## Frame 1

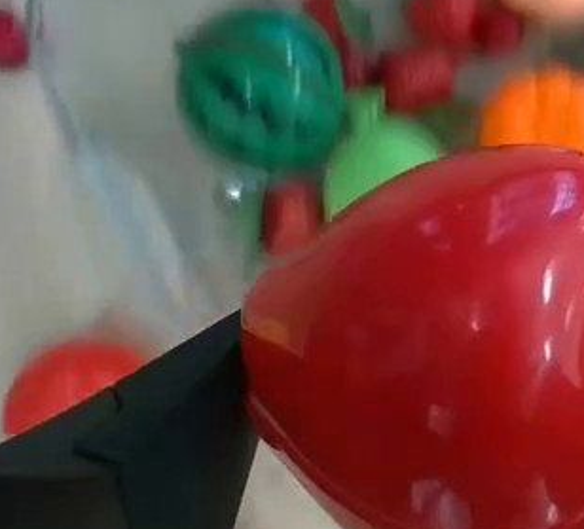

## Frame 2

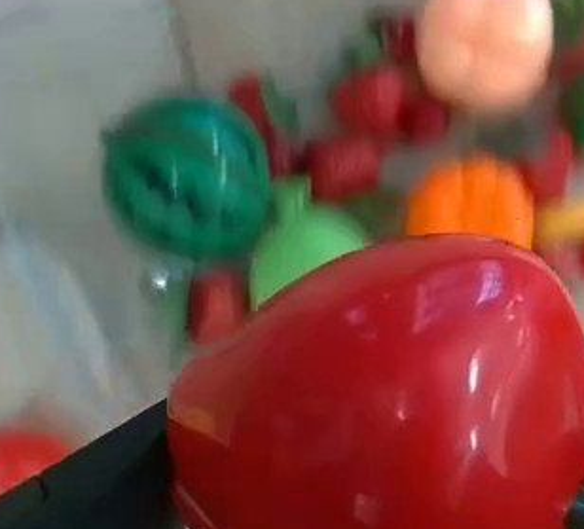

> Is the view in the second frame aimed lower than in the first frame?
no
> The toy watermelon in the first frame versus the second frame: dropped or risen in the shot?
risen
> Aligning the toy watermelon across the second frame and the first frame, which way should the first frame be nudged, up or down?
down
